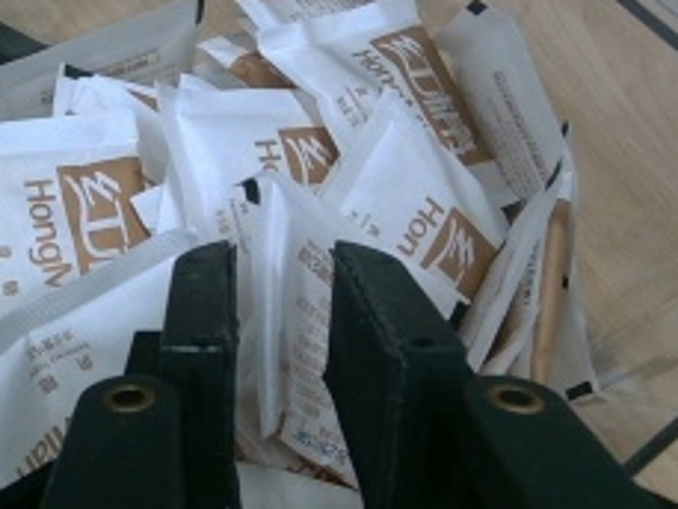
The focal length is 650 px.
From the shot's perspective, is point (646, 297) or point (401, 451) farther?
point (646, 297)

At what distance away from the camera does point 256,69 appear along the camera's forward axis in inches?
6.69

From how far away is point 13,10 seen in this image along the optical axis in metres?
0.229

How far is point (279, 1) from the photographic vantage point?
0.183m

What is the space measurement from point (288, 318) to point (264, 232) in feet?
0.049

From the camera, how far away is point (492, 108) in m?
0.165

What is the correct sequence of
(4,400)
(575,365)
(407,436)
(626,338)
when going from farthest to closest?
(626,338) → (575,365) → (4,400) → (407,436)

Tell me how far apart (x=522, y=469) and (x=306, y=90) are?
0.116 m

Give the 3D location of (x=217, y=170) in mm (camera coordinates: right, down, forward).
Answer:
(-27, -18, 138)

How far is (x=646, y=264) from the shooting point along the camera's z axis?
22.6 cm

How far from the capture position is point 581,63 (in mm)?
257

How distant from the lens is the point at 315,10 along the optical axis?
0.184 meters

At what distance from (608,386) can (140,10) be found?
207 millimetres

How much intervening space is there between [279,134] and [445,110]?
0.047 m

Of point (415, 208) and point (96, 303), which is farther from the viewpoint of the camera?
point (415, 208)

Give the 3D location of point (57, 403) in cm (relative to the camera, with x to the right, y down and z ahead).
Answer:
(-5.0, 2.7, 10.9)

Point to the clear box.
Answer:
(667, 179)

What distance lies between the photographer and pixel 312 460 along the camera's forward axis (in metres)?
0.117
